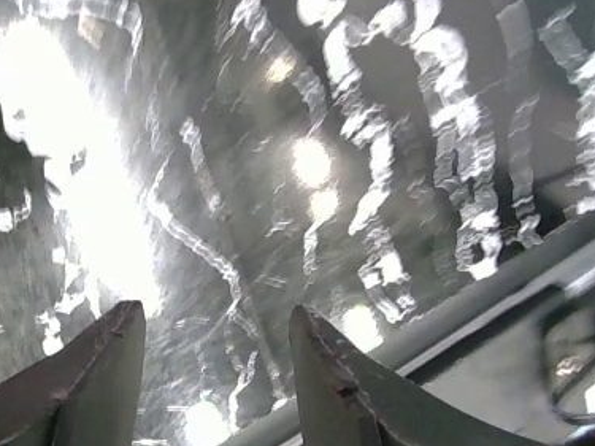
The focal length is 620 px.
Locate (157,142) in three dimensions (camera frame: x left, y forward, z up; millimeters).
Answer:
(57, 247, 33)

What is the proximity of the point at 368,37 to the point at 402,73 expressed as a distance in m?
0.026

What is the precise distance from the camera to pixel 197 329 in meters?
0.279

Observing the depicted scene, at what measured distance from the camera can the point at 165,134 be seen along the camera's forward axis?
249mm

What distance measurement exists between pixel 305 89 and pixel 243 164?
43 millimetres

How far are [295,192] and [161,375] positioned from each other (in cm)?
10.4

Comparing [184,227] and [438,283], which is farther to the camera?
[438,283]

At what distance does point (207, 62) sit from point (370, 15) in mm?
82

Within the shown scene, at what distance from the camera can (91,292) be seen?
248 millimetres

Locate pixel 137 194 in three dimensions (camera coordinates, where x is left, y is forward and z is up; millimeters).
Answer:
(66, 248, 12)

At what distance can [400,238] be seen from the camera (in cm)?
32.9

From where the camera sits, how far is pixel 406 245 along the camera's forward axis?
1.093 feet

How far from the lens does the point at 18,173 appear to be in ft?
0.727

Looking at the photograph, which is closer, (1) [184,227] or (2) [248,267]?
(1) [184,227]

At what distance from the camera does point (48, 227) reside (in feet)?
0.763

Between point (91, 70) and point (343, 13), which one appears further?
point (343, 13)

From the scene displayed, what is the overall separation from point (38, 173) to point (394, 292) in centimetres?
19.4

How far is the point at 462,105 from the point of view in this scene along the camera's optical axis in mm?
327

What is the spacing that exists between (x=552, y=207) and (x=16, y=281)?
11.97 inches

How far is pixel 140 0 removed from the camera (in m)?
0.230

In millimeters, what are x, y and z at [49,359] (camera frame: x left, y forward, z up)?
(41, 99, -23)

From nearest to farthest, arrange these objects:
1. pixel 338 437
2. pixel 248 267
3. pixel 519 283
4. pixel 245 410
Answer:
pixel 338 437, pixel 248 267, pixel 245 410, pixel 519 283

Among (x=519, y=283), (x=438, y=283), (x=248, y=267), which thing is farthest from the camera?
(x=519, y=283)
